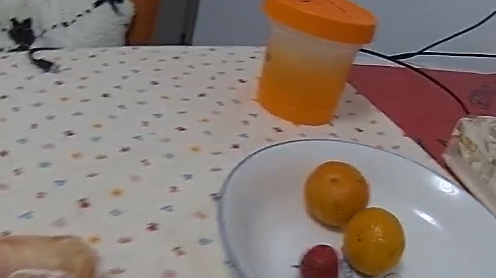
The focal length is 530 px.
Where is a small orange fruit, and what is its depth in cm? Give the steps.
Position in the image: (335, 189)
Opposite edges: (309, 215), (358, 171)
Apparent size = sqrt((358 - 309)^2 + (215 - 171)^2) = 66 px
Physical size ≈ 4.2 cm
Distance = focal length * physical size / apparent size = 530 * 4.2 / 66 = 33.7 cm
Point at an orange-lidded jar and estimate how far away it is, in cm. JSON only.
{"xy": [319, 31], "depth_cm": 40.1}
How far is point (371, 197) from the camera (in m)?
0.350
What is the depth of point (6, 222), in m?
0.296
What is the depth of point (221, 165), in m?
0.383
